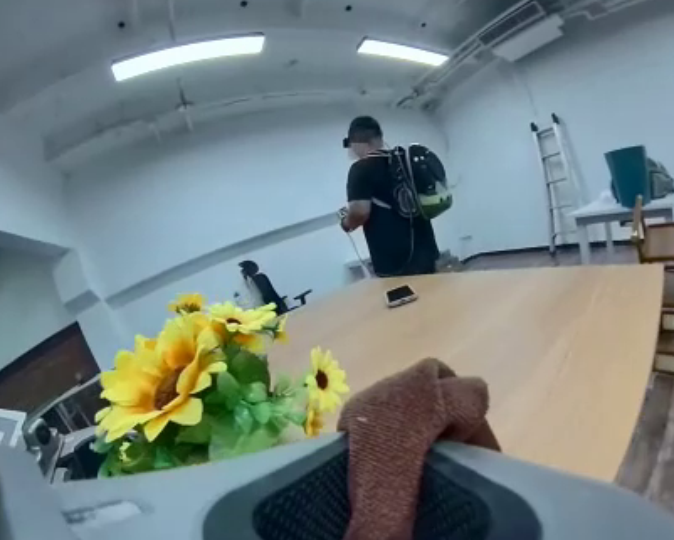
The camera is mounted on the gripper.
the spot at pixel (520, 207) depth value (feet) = 10.8
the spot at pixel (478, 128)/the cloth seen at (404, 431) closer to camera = cloth seen at (404, 431)
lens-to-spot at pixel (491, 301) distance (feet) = 1.4
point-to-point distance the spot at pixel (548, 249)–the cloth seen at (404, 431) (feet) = 14.1
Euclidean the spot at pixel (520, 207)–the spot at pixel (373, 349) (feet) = 13.5
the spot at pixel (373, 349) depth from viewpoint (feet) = 1.5
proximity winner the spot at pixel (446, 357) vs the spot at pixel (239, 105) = spot at pixel (446, 357)
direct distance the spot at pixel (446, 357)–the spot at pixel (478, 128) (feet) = 15.3
